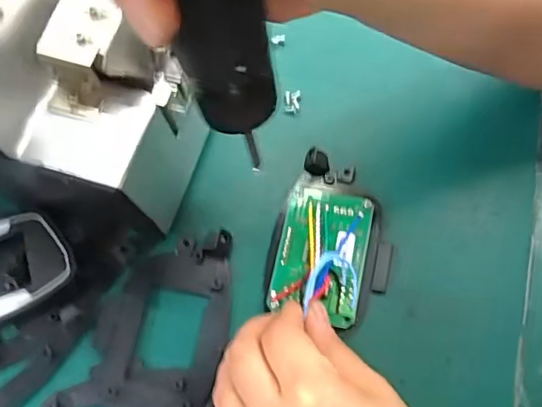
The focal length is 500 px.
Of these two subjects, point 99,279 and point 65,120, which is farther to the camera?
point 99,279

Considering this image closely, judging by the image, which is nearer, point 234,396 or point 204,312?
point 234,396

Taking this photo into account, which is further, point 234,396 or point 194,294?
point 194,294

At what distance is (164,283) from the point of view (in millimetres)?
294

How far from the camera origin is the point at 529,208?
0.955 feet

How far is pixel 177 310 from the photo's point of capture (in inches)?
11.39

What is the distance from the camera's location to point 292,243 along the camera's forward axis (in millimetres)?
292

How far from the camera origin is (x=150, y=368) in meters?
0.276

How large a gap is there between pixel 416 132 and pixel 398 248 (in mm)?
76

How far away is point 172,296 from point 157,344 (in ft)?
0.091

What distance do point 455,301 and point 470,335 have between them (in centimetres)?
2.1

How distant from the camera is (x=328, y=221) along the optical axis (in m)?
0.294

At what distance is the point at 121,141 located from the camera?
244 millimetres

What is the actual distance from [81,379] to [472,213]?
243 mm

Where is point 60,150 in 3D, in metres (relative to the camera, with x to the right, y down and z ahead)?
(-0.096, -0.024, 0.242)

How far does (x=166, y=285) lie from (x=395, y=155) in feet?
0.521

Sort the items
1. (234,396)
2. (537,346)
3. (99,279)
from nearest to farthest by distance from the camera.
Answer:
1. (234,396)
2. (537,346)
3. (99,279)

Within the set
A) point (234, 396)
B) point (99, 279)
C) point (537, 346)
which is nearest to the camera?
point (234, 396)

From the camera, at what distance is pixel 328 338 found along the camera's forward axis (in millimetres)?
247

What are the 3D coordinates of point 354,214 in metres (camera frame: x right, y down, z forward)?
(0.050, 0.007, 0.294)

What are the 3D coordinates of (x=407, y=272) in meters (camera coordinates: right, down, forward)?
(0.080, 0.041, 0.285)

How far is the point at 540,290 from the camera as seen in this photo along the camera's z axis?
27.4 cm
